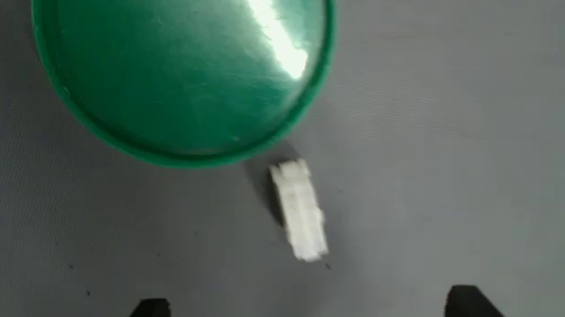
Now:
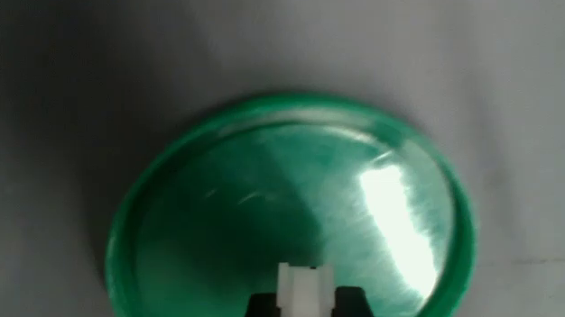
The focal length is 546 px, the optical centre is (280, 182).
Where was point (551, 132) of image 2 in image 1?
out of view
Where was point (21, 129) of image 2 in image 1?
out of view
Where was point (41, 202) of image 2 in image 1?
out of view
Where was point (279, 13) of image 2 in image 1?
out of view
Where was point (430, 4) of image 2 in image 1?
out of view
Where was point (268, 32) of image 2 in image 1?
out of view
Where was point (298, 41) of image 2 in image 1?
out of view
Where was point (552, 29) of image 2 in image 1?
out of view
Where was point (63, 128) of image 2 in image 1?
out of view
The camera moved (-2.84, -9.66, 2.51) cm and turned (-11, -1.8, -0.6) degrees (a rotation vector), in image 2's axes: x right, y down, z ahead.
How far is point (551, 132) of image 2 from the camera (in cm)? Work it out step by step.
Match in image 1: out of view, so can't triangulate
Estimated depth ≈ 11.9 cm
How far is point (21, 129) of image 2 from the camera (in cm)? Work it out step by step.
Match in image 1: out of view, so can't triangulate
Estimated depth ≈ 11.1 cm
